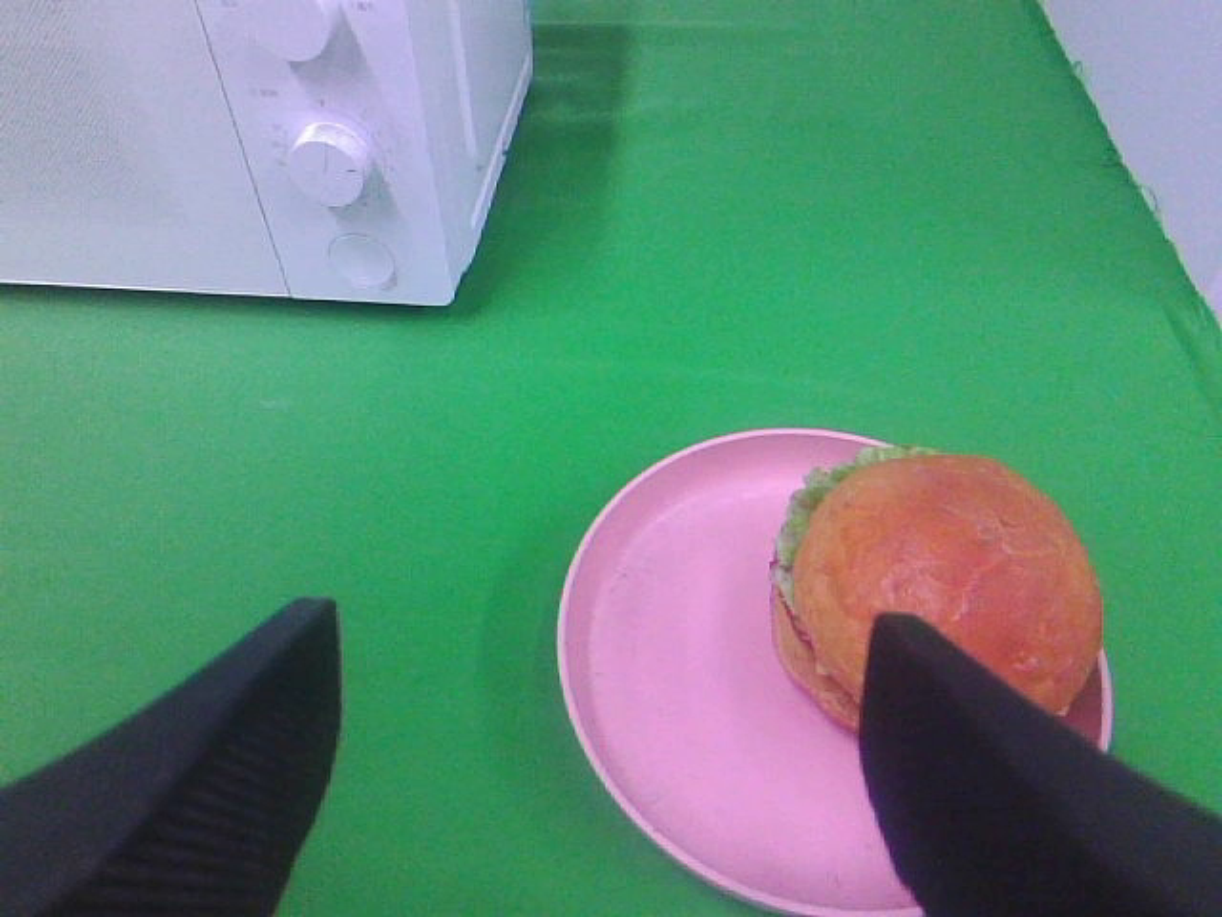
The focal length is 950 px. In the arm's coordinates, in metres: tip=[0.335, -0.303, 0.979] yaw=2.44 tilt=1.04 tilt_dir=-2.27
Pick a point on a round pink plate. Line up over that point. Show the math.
Round pink plate: pixel (669, 650)
Going straight down, the gripper lands: below the picture
Error right in the picture ≈ 0.027 m
Error up in the picture ≈ 0.120 m
Picture right, in the arm's axes = (cos(yaw), sin(yaw)) = (cos(2.44), sin(2.44)) = (-0.764, 0.645)
Picture up, in the arm's axes = (-sin(yaw), cos(yaw)) = (-0.645, -0.764)
Move = error right * picture right + error up * picture up = 0.027 * (-0.764, 0.645) + 0.120 * (-0.645, -0.764) = (-0.098, -0.074) m
Target = tip + move = (0.335, -0.303) + (-0.098, -0.074) = (0.237, -0.377) m
Distance to move = sqrt((-0.098)^2 + (-0.074)^2) = 0.123 m
Lined up to begin with (within 0.02 m)? 0.123 >= 0.02, so no
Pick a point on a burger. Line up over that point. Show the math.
Burger: pixel (938, 572)
Going straight down, the gripper lands: below the picture
Error right in the picture ≈ 0.107 m
Error up in the picture ≈ 0.102 m
Picture right, in the arm's axes = (cos(yaw), sin(yaw)) = (cos(2.44), sin(2.44)) = (-0.764, 0.645)
Picture up, in the arm's axes = (-sin(yaw), cos(yaw)) = (-0.645, -0.764)
Move = error right * picture right + error up * picture up = 0.107 * (-0.764, 0.645) + 0.102 * (-0.645, -0.764) = (-0.148, -0.009) m
Target = tip + move = (0.335, -0.303) + (-0.148, -0.009) = (0.187, -0.312) m
Distance to move = sqrt((-0.148)^2 + (-0.009)^2) = 0.148 m
Lined up to begin with (within 0.02 m)? 0.148 >= 0.02, so no
